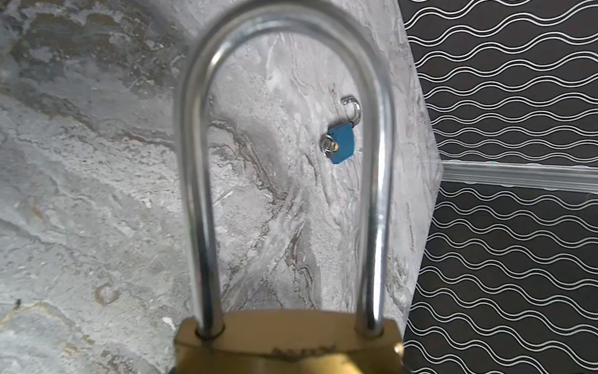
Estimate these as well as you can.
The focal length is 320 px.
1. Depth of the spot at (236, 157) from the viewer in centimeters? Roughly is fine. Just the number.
25
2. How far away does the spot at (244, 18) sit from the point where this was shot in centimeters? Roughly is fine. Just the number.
6
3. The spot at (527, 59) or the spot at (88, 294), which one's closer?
spot at (88, 294)
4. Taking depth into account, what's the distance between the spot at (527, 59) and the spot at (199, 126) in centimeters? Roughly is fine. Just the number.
64
